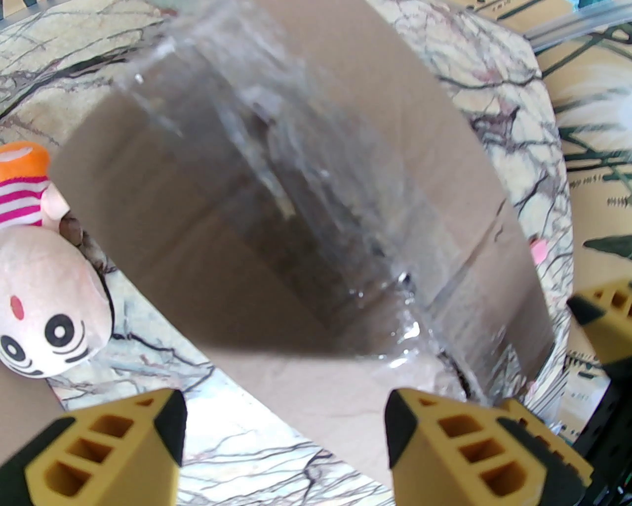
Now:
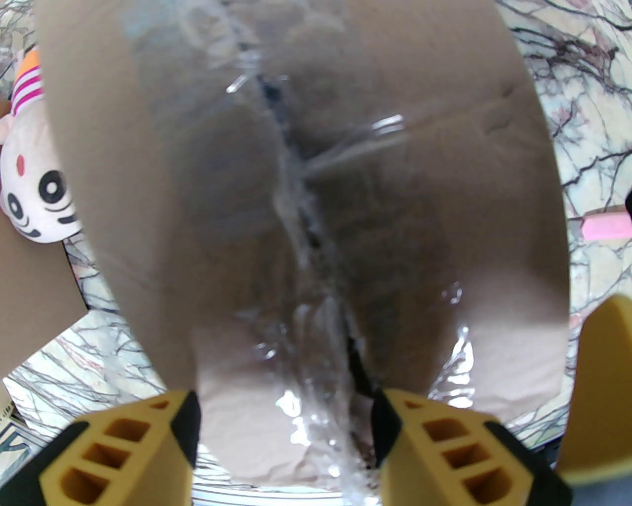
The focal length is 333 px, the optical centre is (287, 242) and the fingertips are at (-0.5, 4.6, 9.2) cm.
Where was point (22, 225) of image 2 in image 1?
[22, 366]
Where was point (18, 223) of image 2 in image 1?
[16, 364]
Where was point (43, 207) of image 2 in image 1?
[51, 350]
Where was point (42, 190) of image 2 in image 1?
[49, 334]
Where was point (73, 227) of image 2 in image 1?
[78, 363]
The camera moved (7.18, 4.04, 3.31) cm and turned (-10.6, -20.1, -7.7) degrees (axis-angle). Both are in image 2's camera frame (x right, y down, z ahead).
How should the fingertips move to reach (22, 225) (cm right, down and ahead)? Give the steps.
Match in image 1: (22, 366)
Lens distortion: small
With the camera's turn undone = (22, 366) rotated by (10.6, 20.1, 7.7) degrees = (175, 262)
Shift in x = 175 − 22 = 153 px
Pixels from centre = 175 − 287 = -112 px
Depth = (focal length × move right − pixels from centre × move ahead) / shift = (333 × 7.18 − (-112) × 3.31) / 153 = (2390.94 − (-370.72)) / 153 = 2761.66 / 153 = 18.1 cm
Right of the camera ≈ -19.6 cm
Down from the camera ≈ -1.3 cm
From the fingertips = (right, down, depth) − fingertips = (-19.6, -1.3, 18.1) − (-0.5, 4.6, 9.2) = (-19.1, -5.9, 8.9) cm
Would closing now pinch that exact spot? no
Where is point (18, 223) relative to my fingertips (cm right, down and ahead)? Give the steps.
Match in image 1: (16, 364)
Lens distortion: small
With the camera's turn undone = (16, 364) rotated by (10.6, 20.1, 7.7) degrees = (171, 260)
Shift in x = 171 − 18 = 153 px
Pixels from centre = 171 − 287 = -116 px
Depth = (focal length × move right − pixels from centre × move ahead) / shift = (333 × 7.18 − (-116) × 3.31) / 153 = (2390.94 − (-383.96)) / 153 = 2774.9 / 153 = 18.1 cm
Right of the camera ≈ -20.1 cm
Down from the camera ≈ -1.5 cm
From the fingertips = (right, down, depth) − fingertips = (-20.1, -1.5, 18.1) − (-0.5, 4.6, 9.2) = (-19.6, -6.1, 8.9) cm
Would closing now pinch that exact spot? no
